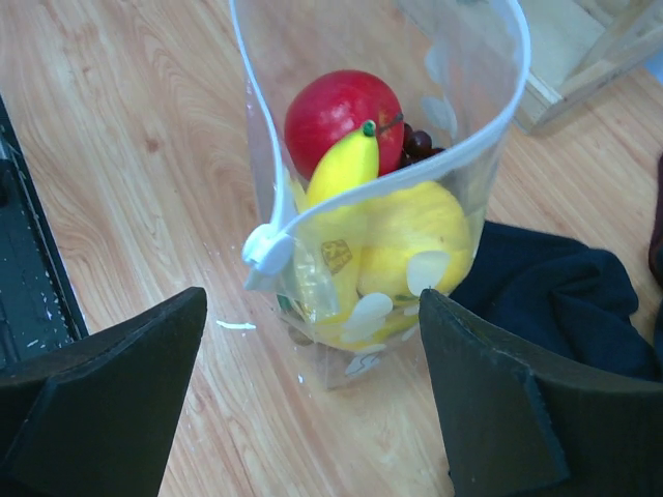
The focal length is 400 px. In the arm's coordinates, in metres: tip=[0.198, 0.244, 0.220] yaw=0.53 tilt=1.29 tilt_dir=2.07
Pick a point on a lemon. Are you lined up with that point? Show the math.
Lemon: at (418, 249)
Spot straight below the gripper: (295, 370)
Error right in the image ≈ 0.051 m
Error up in the image ≈ 0.032 m
Image right, in the arm's axes = (cos(yaw), sin(yaw)) = (cos(0.53), sin(0.53)) = (0.863, 0.506)
Image up, in the arm's axes = (-sin(yaw), cos(yaw)) = (-0.506, 0.863)
Move = error right × image right + error up × image up = 0.051 × (0.863, 0.506) + 0.032 × (-0.506, 0.863) = (0.028, 0.053) m
Goal = tip + move = (0.198, 0.244) + (0.028, 0.053) = (0.226, 0.297) m
Length of the move = √(0.028² + 0.053²) = 0.060 m
Lined up (within 0.02 m)? 0.060 ≥ 0.02, so no
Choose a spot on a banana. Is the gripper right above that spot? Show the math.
Banana: at (350, 165)
Spot straight below the gripper: (295, 370)
Error right in the image ≈ 0.016 m
Error up in the image ≈ 0.061 m
Image right, in the arm's axes = (cos(yaw), sin(yaw)) = (cos(0.53), sin(0.53)) = (0.863, 0.506)
Image up, in the arm's axes = (-sin(yaw), cos(yaw)) = (-0.506, 0.863)
Move = error right × image right + error up × image up = 0.016 × (0.863, 0.506) + 0.061 × (-0.506, 0.863) = (-0.017, 0.061) m
Goal = tip + move = (0.198, 0.244) + (-0.017, 0.061) = (0.181, 0.305) m
Length of the move = √((-0.017)² + 0.061²) = 0.063 m
Lined up (within 0.02 m)? 0.063 ≥ 0.02, so no
